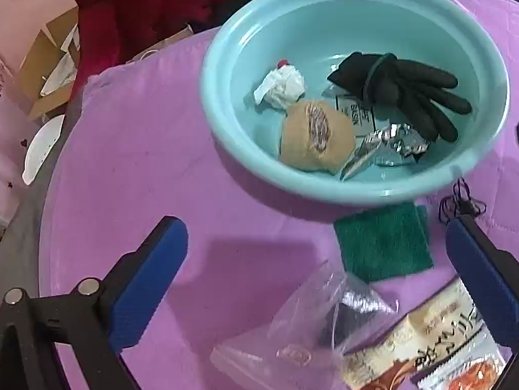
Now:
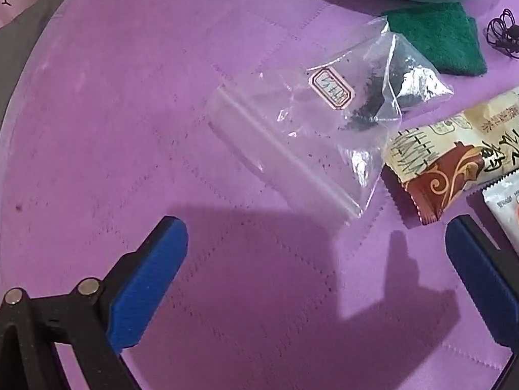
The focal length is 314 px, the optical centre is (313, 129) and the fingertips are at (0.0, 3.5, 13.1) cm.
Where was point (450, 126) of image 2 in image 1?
[390, 347]
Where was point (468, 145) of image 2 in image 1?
[404, 359]
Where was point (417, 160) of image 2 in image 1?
[365, 376]
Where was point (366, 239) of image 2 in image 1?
out of view
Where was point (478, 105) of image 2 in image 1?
[421, 309]
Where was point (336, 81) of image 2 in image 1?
[296, 349]
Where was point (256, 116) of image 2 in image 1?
[244, 368]
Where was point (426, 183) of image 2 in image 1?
[372, 389]
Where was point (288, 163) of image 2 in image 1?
out of view
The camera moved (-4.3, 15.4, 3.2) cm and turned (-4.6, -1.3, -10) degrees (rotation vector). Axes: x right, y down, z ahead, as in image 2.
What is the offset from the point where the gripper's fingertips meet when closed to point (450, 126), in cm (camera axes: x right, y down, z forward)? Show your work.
Match in image 1: (390, 347)
Lens distortion: too large to triangulate
Depth by eye ≈ 16.5 cm
Right of the camera ≈ 7.7 cm
Down from the camera ≈ -0.1 cm
From the fingertips = (right, down, depth) - fingertips = (7.7, -0.1, 16.5) - (0.0, 3.5, 13.1) = (7.7, -3.6, 3.4) cm
Between the fingers? no
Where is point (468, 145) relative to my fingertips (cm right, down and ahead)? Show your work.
Match in image 1: (404, 359)
Lens distortion: too large to triangulate
Depth by eye ≈ 15.7 cm
Right of the camera ≈ 8.5 cm
Down from the camera ≈ 0.9 cm
From the fingertips = (right, down, depth) - fingertips = (8.5, 0.9, 15.7) - (0.0, 3.5, 13.1) = (8.5, -2.6, 2.6) cm
Between the fingers? no
